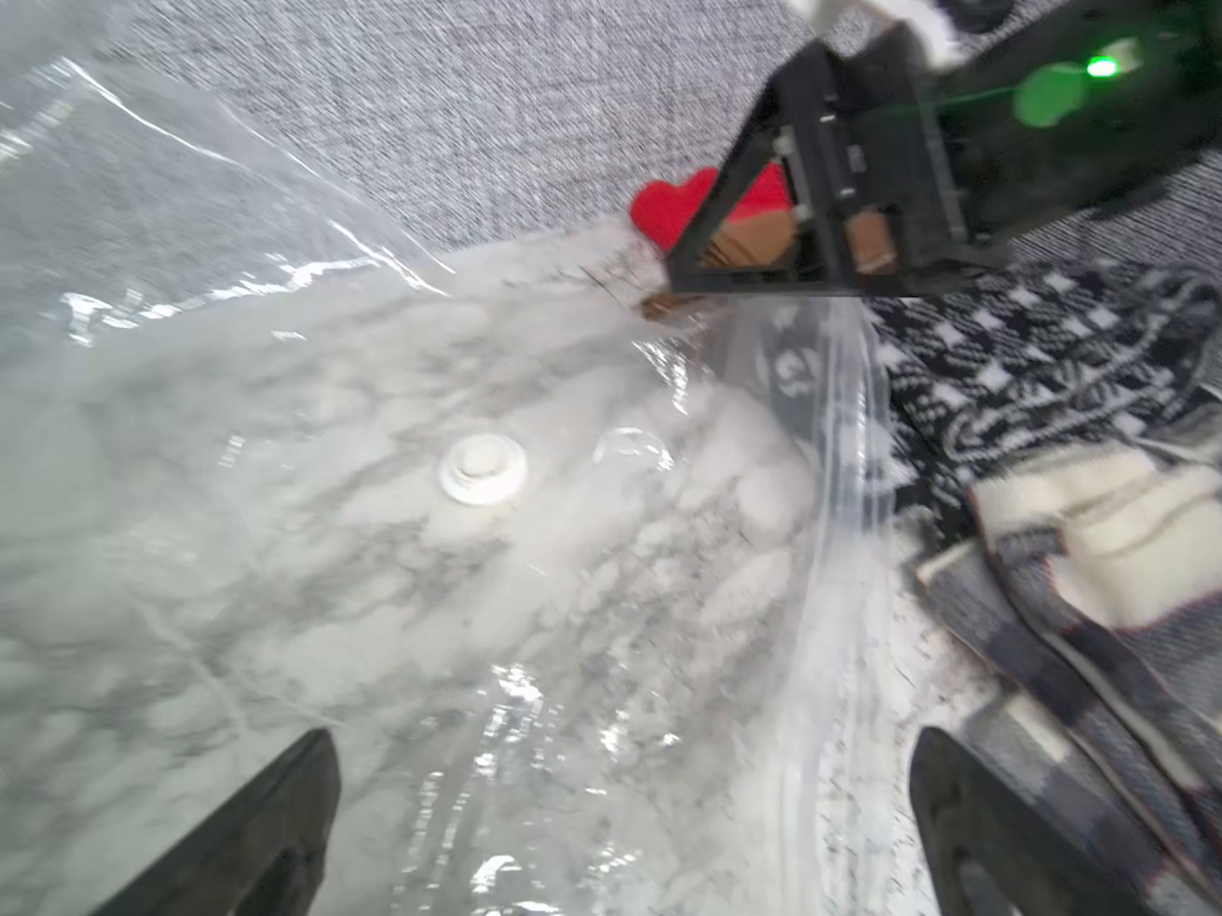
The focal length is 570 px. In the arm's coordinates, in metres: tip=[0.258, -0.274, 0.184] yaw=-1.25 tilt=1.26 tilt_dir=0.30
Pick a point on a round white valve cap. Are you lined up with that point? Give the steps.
Round white valve cap: pixel (482, 467)
Where the gripper would land if lowered straight down: (578, 914)
Offset right in the image ~ -0.066 m
Offset up in the image ~ 0.204 m
Image right, in the arm's axes = (cos(yaw), sin(yaw)) = (cos(-1.25), sin(-1.25)) = (0.315, -0.949)
Image up, in the arm's axes = (-sin(yaw), cos(yaw)) = (0.949, 0.315)
Move = offset right * image right + offset up * image up = -0.066 * (0.315, -0.949) + 0.204 * (0.949, 0.315) = (0.173, 0.127) m
New position = tip + move = (0.258, -0.274) + (0.173, 0.127) = (0.431, -0.147) m
Length of the move = sqrt(0.173**2 + 0.127**2) = 0.215 m
Lined up (within 0.02 m)? 0.215 >= 0.02, so no
